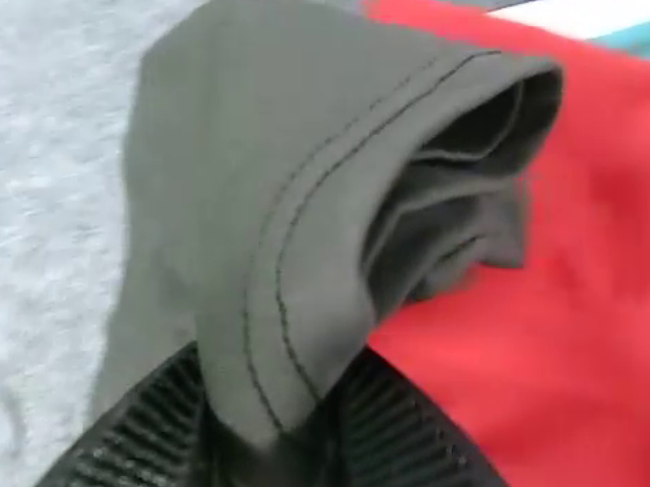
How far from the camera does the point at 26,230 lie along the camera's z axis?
0.269 meters

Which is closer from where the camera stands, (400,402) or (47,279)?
(400,402)

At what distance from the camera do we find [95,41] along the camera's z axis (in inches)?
10.21

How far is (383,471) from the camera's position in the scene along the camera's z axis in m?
0.092

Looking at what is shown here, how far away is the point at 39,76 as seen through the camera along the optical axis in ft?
0.862

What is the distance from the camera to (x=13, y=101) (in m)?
0.265

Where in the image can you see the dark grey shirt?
(296,172)

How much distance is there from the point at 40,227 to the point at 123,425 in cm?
19.6

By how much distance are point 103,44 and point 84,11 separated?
1.5 centimetres

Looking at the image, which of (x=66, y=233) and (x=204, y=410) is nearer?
(x=204, y=410)

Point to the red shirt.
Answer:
(601, 281)

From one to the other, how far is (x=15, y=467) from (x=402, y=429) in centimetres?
24.4

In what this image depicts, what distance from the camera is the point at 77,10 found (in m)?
0.259

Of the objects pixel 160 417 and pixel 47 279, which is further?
pixel 47 279

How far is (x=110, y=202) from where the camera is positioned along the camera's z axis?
263mm

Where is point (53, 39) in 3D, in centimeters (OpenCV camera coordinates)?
(-11.3, -8.5, 26.1)

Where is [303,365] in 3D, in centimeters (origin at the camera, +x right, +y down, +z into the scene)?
(-0.4, 2.1, 10.8)

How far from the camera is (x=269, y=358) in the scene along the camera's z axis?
10.8cm

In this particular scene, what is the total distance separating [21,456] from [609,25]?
29.9 centimetres
